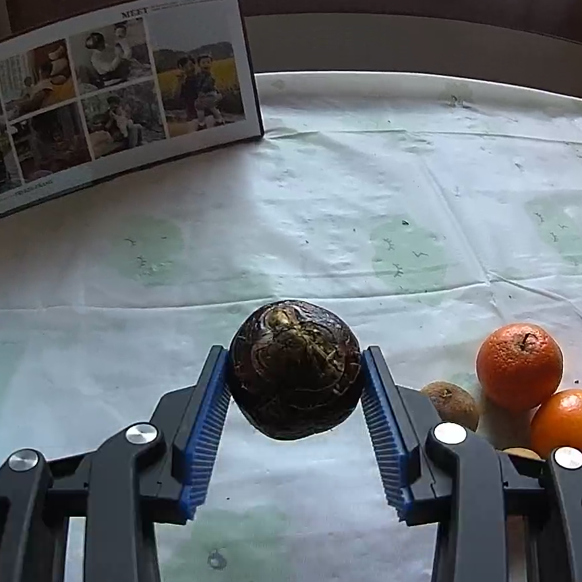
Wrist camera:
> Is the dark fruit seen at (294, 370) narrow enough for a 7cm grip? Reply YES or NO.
YES
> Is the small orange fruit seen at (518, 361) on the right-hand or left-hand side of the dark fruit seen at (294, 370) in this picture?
right
